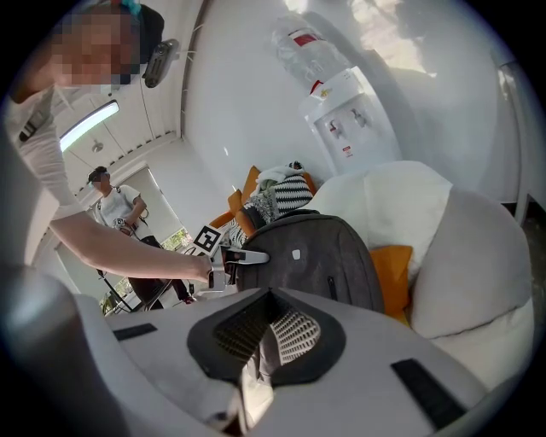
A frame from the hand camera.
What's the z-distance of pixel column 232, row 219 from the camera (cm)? That's 201 cm.
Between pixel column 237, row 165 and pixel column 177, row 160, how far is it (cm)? ~185 cm
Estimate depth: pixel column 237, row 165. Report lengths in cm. That's 158 cm.
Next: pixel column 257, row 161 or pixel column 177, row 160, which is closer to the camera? Pixel column 257, row 161 is the nearer one.
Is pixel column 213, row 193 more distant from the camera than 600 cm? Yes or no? No
